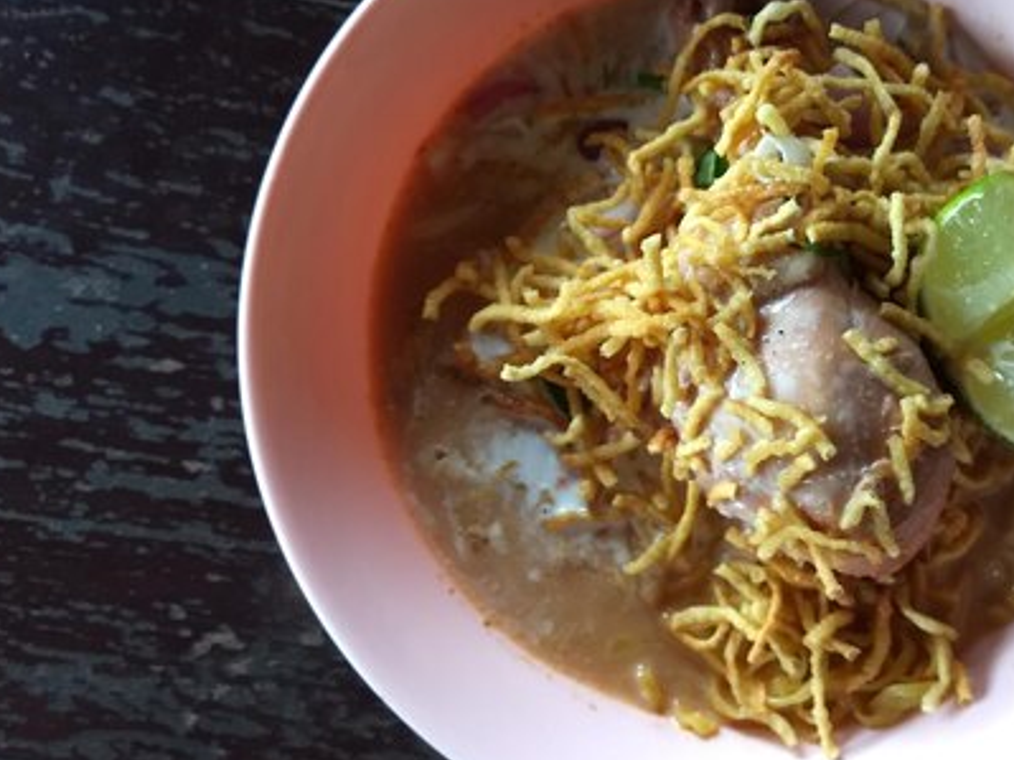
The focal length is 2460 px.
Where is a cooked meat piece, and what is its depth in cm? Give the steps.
Pixel: (839, 413)
Edges: (794, 260), (880, 575)
Apparent size = sqrt((880 - 794)^2 + (575 - 260)^2) = 327 px
Physical size: about 5.3 cm
Distance = focal length * physical size / apparent size = 2460 * 5.3 / 327 = 39.9 cm
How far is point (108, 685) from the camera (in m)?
0.45
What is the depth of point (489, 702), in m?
0.41
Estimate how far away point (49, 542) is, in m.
0.45
